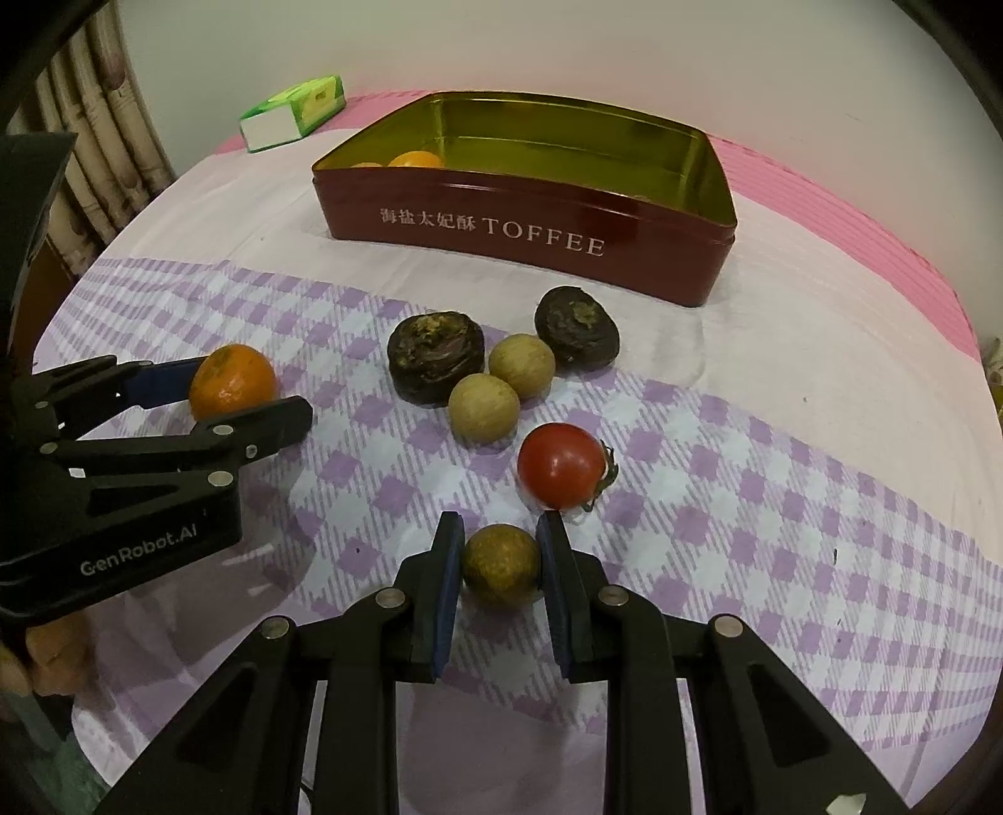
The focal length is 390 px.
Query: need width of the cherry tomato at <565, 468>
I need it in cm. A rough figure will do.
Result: 3 cm
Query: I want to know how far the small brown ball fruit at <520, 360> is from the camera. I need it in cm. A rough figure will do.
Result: 14 cm
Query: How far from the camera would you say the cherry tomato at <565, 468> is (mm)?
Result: 113 mm
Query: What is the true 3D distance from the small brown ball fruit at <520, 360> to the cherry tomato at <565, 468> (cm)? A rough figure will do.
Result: 4 cm
